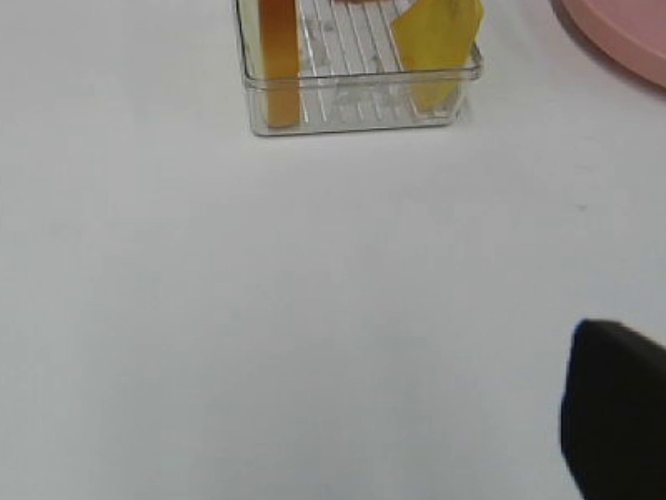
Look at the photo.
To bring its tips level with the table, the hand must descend 25 cm.
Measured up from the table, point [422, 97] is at 2 cm.
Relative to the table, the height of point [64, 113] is 0 cm.
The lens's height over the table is 36 cm.
